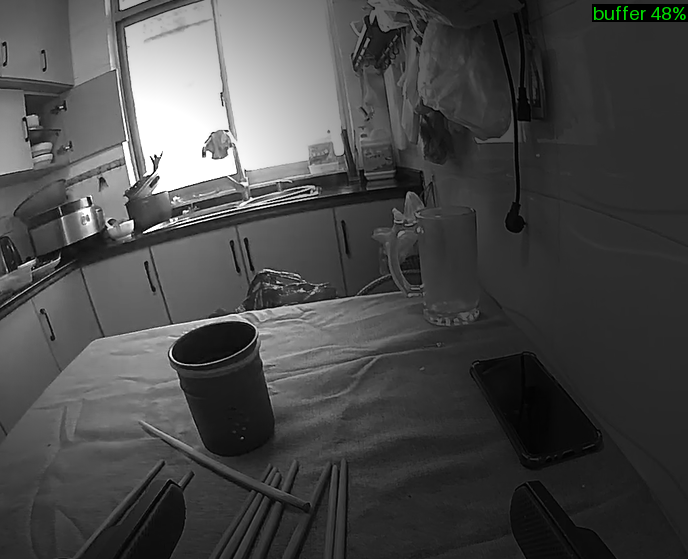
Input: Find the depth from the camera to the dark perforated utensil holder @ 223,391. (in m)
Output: 0.322
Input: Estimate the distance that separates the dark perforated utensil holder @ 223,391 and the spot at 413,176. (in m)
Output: 1.456
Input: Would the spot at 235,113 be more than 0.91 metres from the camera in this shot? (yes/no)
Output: yes
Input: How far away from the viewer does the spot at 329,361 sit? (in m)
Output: 0.490
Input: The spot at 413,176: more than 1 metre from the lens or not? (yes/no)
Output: yes
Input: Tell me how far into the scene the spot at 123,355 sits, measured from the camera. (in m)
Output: 0.596
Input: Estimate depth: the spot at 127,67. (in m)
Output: 1.851
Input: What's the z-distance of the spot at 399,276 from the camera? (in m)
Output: 0.592
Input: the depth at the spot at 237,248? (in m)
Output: 1.556
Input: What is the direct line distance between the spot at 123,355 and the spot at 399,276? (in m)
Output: 0.450
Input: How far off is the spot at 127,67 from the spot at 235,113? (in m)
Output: 0.714
